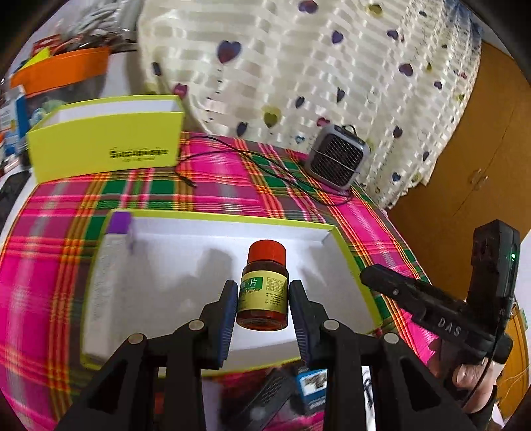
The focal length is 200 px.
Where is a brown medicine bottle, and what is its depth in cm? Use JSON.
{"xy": [262, 301], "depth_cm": 10.7}
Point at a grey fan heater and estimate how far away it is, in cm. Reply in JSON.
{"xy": [336, 156], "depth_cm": 39.4}
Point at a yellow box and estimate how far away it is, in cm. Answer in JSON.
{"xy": [128, 132], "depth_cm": 21.9}
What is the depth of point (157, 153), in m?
0.27
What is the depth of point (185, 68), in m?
0.34
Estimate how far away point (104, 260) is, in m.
0.13
